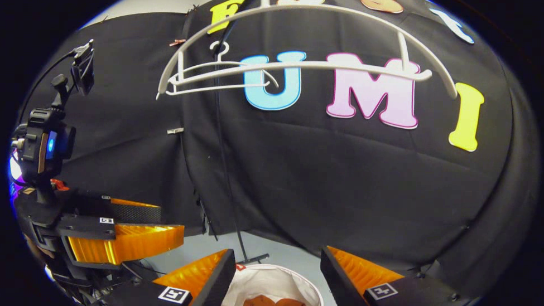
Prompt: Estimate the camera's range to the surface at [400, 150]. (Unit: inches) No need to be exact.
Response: It's 20 in away.

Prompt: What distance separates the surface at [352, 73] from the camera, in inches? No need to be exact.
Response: Maybe 20 in.

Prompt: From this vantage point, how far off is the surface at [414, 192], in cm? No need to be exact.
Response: Maybe 50 cm.

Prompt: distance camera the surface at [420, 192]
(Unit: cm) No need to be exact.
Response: Somewhere near 48 cm.

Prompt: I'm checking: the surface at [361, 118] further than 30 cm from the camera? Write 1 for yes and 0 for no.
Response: 1

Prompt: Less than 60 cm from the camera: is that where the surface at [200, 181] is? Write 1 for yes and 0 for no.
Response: 0

